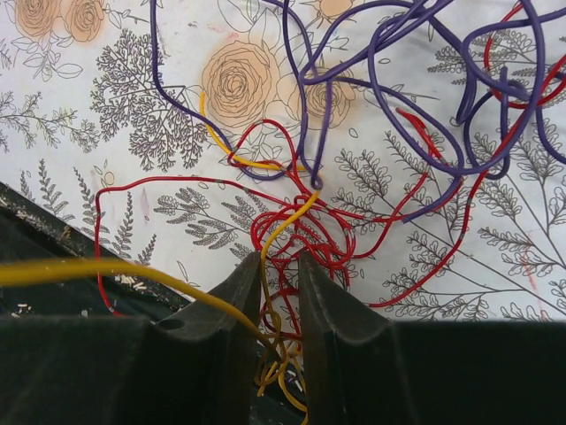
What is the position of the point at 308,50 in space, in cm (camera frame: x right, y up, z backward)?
(1.0, 6.9, -14.5)

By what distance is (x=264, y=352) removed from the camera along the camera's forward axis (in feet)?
0.54

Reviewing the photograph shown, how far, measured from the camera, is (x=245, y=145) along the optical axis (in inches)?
6.29

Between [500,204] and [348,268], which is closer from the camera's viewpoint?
[500,204]

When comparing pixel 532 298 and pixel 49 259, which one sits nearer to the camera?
pixel 532 298

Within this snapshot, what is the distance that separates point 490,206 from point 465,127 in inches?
1.19

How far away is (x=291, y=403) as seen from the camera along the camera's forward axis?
0.542 feet

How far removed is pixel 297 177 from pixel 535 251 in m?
0.09

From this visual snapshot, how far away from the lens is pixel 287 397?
0.16 metres

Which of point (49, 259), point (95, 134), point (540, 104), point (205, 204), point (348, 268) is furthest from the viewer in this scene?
point (49, 259)

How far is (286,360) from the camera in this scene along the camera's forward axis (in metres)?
0.16

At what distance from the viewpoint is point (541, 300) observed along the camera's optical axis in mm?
122

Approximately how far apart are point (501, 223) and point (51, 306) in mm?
255

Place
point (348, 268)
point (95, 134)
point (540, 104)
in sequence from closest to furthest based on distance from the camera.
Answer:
point (540, 104)
point (348, 268)
point (95, 134)

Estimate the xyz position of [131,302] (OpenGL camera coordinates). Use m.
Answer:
(-0.087, -0.049, -0.199)

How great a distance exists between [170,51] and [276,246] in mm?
110

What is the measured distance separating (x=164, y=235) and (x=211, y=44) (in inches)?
3.79

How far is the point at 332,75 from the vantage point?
0.13 m

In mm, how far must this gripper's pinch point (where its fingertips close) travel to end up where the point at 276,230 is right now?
14

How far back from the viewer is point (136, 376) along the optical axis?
0.04m

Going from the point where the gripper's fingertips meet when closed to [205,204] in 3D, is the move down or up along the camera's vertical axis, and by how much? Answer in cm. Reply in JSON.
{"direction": "up", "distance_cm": 2.5}

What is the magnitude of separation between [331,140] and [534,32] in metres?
0.07

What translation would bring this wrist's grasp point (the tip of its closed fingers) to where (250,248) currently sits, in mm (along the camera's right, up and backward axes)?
(-14, 4, -13)

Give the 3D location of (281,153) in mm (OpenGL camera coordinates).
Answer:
(-1, 28, -154)

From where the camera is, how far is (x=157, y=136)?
17.7 centimetres

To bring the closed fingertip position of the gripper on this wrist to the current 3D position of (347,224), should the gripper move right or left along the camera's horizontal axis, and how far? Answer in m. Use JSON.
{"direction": "right", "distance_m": 0.028}

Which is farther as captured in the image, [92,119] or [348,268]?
[92,119]
